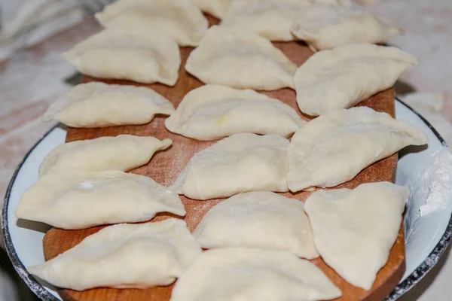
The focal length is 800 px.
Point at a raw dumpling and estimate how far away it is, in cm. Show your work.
Position in the image: (124, 257)
Edge pixels: (31, 272), (198, 244)
Span in the image = sqrt((198 - 31)^2 + (272 - 244)^2) = 169 px
Physical span: about 9.2 cm
Distance = focal length * physical span / span in the image = 800 * 9.2 / 169 = 43.6 cm
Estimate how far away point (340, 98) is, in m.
0.52
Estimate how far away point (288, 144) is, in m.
0.50
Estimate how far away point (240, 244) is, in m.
0.44
